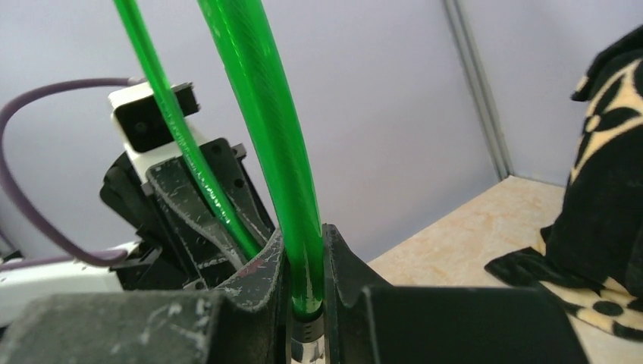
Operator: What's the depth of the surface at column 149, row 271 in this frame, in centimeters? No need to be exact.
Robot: 30 cm
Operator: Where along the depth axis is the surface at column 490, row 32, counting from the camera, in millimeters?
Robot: 681 mm
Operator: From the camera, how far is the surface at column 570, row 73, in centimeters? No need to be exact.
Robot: 58 cm
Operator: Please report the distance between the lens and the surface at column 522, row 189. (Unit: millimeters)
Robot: 731 mm
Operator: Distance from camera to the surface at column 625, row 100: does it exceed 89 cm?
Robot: Nope
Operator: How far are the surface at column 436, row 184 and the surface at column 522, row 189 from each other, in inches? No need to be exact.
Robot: 7 in
